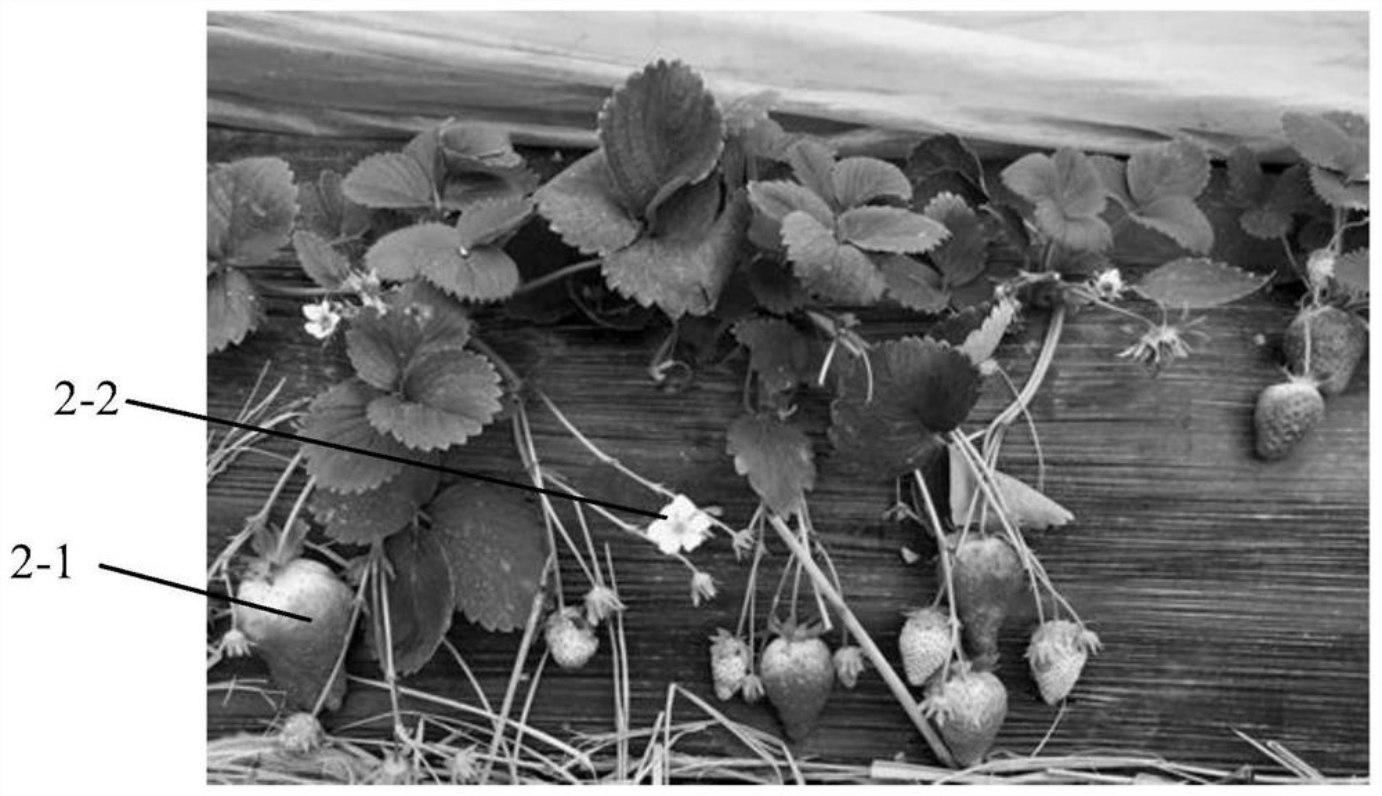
- Hey, how wide's the strawberry leaf @ column 659, row 134?
- 2.0 inches.
- In the real world, how wide is the strawberry stem @ column 863, row 640?
- 0.2 inches.
- How much is the distance from the unripe green strawberry @ column 297, row 637 to the strawberry leaf @ column 659, row 134?
- 8.0 inches.
- Can you estimate how long the strawberry stem @ column 863, row 640 is?
- 4.0 inches.
- What's the physical length of the unripe green strawberry @ column 297, row 637?
- 2.0 inches.
- will need to grip the unripe green strawberry @ column 297, row 637, how wide is it
- 1.4 inches.
